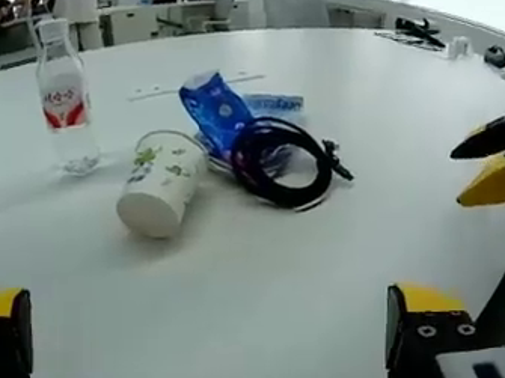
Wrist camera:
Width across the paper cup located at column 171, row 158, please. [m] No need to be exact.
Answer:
0.05 m
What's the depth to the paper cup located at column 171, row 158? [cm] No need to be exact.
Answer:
27 cm
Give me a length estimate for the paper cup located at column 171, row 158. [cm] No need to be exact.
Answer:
10 cm
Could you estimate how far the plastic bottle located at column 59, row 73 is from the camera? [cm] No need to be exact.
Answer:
29 cm
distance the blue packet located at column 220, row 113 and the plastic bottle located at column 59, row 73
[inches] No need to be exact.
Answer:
7 in
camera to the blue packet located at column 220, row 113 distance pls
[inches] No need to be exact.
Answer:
15 in
